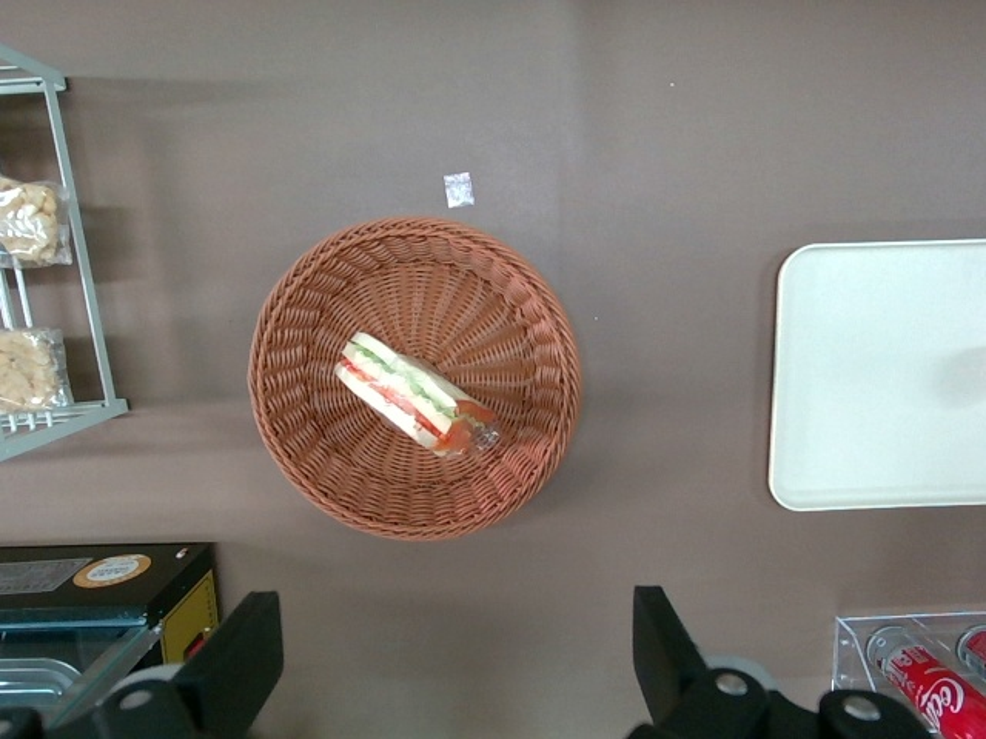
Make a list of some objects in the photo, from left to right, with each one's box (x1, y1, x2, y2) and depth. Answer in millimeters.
1. light gray metal rack: [0, 43, 128, 460]; 568 mm
2. black and yellow box: [0, 543, 220, 691]; 491 mm
3. clear snack bag: [0, 328, 72, 413]; 480 mm
4. clear snack bag: [0, 176, 72, 268]; 479 mm
5. brown wicker basket: [250, 217, 581, 540]; 557 mm
6. wrapped sandwich: [334, 333, 499, 456]; 488 mm
7. white tray: [769, 240, 986, 510]; 582 mm
8. clear plastic bin: [832, 610, 986, 705]; 630 mm
9. red soda can: [866, 627, 986, 739]; 525 mm

